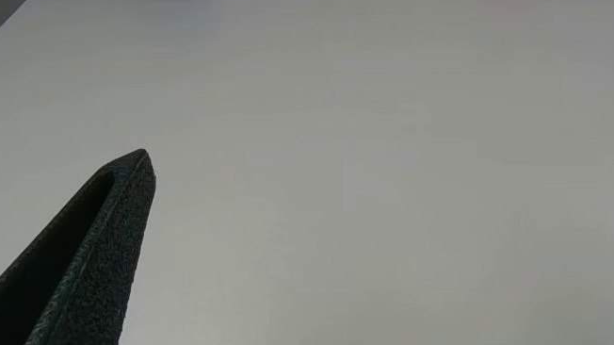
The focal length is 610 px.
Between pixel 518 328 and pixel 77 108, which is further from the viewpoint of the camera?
pixel 77 108

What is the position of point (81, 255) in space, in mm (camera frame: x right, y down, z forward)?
(-34, 13, 94)

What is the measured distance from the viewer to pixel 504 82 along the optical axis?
0.387 m

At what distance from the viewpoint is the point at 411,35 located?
0.442 metres

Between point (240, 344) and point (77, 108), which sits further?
point (77, 108)

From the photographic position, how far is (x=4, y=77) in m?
0.419

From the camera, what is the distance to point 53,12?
498 mm

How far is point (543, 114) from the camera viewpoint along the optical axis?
35.6cm

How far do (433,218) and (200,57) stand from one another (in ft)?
0.714

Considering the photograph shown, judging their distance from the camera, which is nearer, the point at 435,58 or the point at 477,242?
the point at 477,242

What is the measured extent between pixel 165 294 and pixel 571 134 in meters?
0.237

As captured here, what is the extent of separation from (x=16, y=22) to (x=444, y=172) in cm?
36.1

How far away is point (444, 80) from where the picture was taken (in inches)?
15.46

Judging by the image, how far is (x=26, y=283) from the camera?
89mm

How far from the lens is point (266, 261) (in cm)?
27.9

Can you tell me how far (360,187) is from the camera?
0.315 metres

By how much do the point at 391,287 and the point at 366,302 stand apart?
13 mm

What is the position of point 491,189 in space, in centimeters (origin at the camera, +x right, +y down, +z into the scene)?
(9.5, 0.9, 30.8)

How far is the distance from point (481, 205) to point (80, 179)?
0.692 feet

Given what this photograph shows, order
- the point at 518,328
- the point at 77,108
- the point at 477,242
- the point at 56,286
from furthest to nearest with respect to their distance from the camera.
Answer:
the point at 77,108 → the point at 477,242 → the point at 518,328 → the point at 56,286

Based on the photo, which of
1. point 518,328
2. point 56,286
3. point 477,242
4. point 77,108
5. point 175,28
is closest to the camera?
point 56,286

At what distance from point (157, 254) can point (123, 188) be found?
0.186m

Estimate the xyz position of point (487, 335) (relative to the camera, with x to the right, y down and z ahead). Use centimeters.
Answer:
(7.4, 6.6, 24.1)
